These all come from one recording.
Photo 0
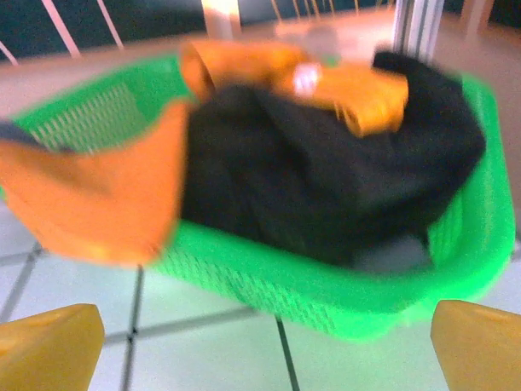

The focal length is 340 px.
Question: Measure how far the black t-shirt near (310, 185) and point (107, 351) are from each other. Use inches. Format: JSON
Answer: {"value_in": 7}

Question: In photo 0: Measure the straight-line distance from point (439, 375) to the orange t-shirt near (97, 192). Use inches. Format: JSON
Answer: {"value_in": 8}

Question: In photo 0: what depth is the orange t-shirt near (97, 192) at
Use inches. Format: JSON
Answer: {"value_in": 7}

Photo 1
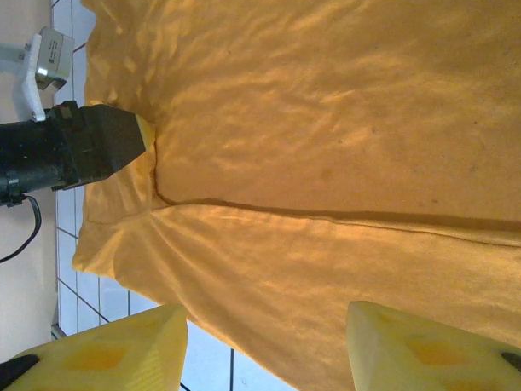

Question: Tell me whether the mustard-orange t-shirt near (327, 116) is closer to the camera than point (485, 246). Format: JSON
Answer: {"value": false}

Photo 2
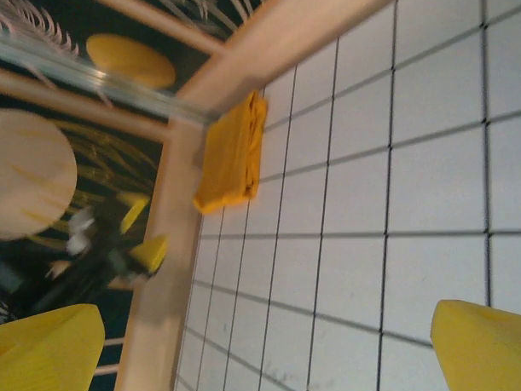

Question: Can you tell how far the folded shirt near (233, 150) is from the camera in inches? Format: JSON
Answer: {"value_in": 26}

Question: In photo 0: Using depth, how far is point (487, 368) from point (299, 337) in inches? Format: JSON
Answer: {"value_in": 6}

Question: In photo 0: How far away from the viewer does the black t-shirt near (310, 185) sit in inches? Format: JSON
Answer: {"value_in": 7}

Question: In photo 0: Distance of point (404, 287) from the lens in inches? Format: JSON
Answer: {"value_in": 5}

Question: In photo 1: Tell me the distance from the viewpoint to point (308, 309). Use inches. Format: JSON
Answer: {"value_in": 9}

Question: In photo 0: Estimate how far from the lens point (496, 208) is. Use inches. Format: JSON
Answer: {"value_in": 6}

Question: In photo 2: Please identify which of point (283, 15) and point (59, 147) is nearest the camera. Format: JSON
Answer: {"value": "point (283, 15)"}

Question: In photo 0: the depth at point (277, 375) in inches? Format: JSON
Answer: {"value_in": 8}

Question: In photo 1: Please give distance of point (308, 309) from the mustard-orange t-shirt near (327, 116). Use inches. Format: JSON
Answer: {"value_in": 5}

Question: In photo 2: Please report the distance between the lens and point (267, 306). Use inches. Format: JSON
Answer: {"value_in": 20}

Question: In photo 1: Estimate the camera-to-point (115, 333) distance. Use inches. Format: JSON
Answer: {"value_in": 3}

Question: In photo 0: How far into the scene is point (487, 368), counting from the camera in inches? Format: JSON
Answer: {"value_in": 3}

